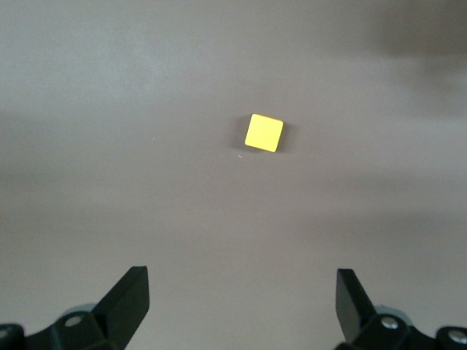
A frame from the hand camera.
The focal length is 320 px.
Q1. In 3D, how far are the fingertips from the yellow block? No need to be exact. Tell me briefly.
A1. The straight-line distance between the gripper tips and the yellow block is 14 in.

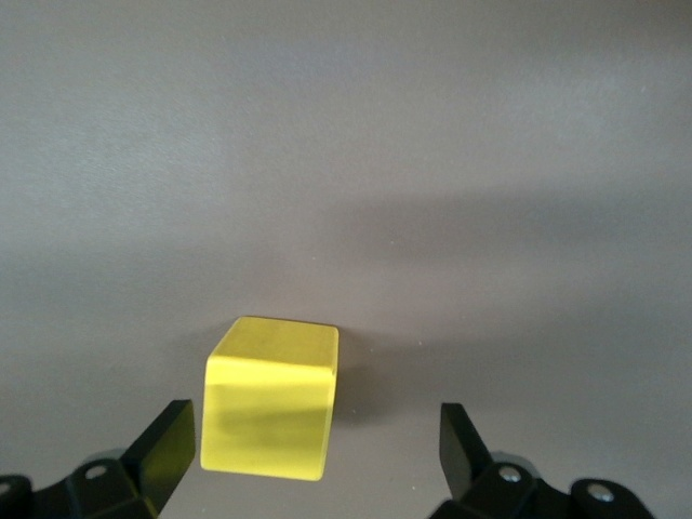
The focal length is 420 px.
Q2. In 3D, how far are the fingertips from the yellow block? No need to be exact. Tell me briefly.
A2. The straight-line distance between the gripper tips and the yellow block is 1 in.

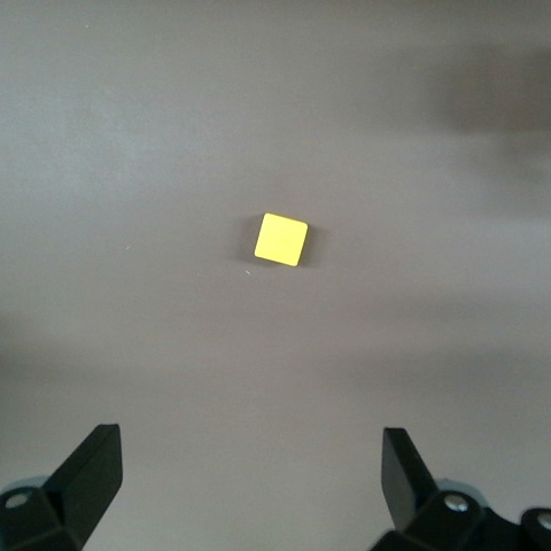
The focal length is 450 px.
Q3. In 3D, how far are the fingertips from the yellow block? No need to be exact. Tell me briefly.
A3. The straight-line distance between the gripper tips and the yellow block is 14 in.

